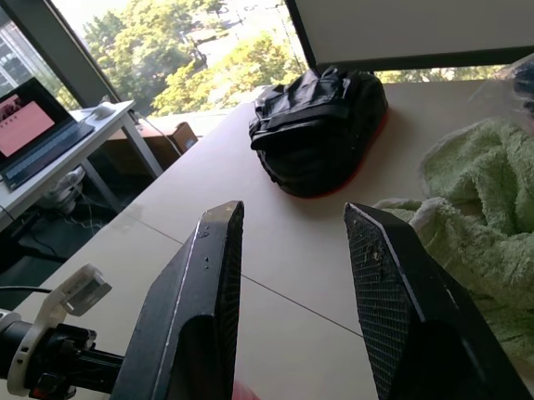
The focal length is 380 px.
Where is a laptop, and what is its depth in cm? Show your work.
Position in the image: (24, 131)
Opposite edges: (1, 97), (50, 162)
Apparent size = √((50 - 1)² + (162 - 97)²) = 81 px
Real size ≈ 22.9 cm
Depth = focal length × real size / apparent size = 380 × 22.9 / 81 = 107.4 cm
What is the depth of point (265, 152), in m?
0.49
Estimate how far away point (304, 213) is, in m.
0.48
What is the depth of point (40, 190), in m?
0.99
